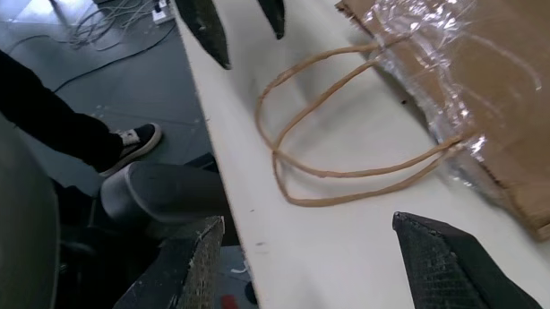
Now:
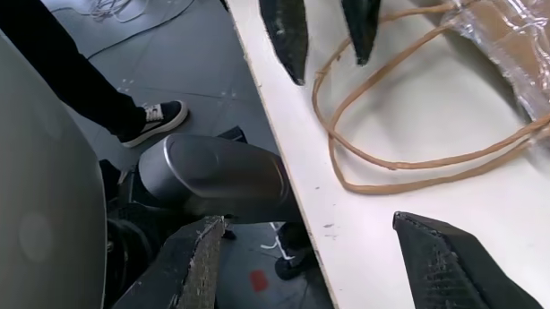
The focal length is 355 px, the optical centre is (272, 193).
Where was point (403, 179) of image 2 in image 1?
[337, 192]
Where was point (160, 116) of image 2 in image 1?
[137, 140]
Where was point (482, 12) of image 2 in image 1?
[400, 52]
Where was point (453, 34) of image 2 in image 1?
[379, 69]
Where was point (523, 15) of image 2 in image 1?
[432, 57]
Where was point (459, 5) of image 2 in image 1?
[382, 45]
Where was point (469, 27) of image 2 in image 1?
[391, 63]
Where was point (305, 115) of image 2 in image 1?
[253, 139]
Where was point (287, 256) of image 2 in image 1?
hidden
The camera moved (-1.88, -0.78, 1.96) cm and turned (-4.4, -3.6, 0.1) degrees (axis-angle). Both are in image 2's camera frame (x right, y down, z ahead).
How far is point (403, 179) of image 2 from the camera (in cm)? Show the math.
Match in image 1: (337, 192)
Lens distortion: small
With the camera's turn undone = (337, 192) rotated by (4.4, 3.6, -0.1) degrees = (361, 164)
Shift in x = 361 - 403 = -42 px
Pixels from centre = 361 - 272 = 89 px
Depth = (focal length * move right - pixels from centre * move ahead) / shift = (355 * (-1.88) - 89 * 1.96) / (-42) = (-667.4 - 174.44) / (-42) = -841.84 / (-42) = 20.0 cm
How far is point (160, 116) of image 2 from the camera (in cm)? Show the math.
Match in image 1: (137, 140)
Lens distortion: small
With the camera's turn undone = (137, 140) rotated by (4.4, 3.6, -0.1) degrees = (160, 113)
Shift in y = 113 - 116 = -3 px, too small to triangulate
Estimated depth ≈ 122.3 cm
